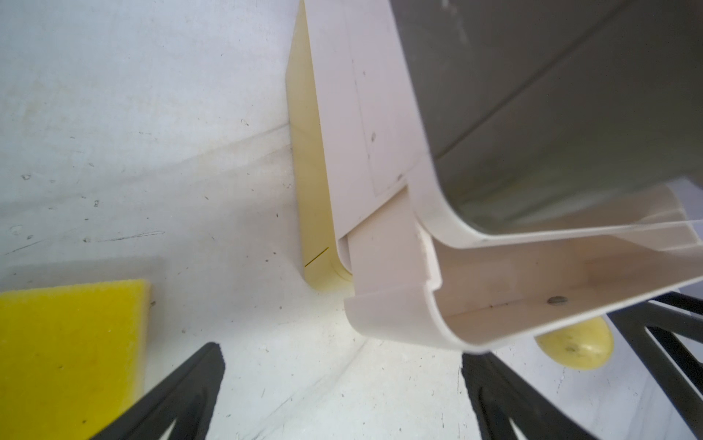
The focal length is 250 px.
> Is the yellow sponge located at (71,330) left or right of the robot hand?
left
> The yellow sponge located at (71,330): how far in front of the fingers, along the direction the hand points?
roughly 2.0 centimeters
